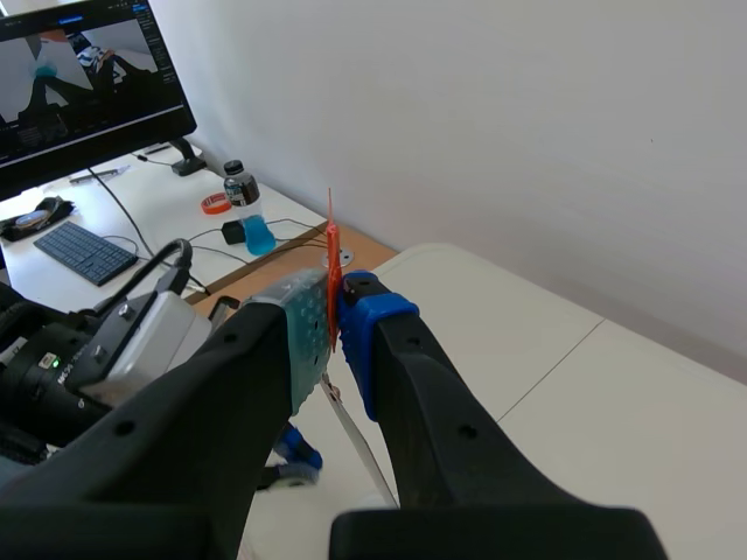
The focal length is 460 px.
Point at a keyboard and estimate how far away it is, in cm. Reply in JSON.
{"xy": [86, 253], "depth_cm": 118.5}
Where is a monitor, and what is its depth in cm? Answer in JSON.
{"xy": [91, 93], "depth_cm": 116.1}
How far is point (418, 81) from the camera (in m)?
0.72
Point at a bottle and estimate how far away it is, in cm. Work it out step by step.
Location: (242, 191)
Edge pixels: (232, 161), (263, 253)
Size in the image = sqrt((263 - 232)^2 + (253 - 161)^2) = 97 px
Actual size ≈ 22.5 cm
Depth = focal length * actual size / size in the image = 460 * 22.5 / 97 = 106.7 cm
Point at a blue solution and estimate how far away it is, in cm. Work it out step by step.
Location: (260, 239)
Edge pixels: (248, 219), (266, 253)
Size in the image = sqrt((266 - 248)^2 + (253 - 219)^2) = 38 px
Actual size ≈ 9.1 cm
Depth = focal length * actual size / size in the image = 460 * 9.1 / 38 = 110.2 cm
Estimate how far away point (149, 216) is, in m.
1.32
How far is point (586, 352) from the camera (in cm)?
46.4
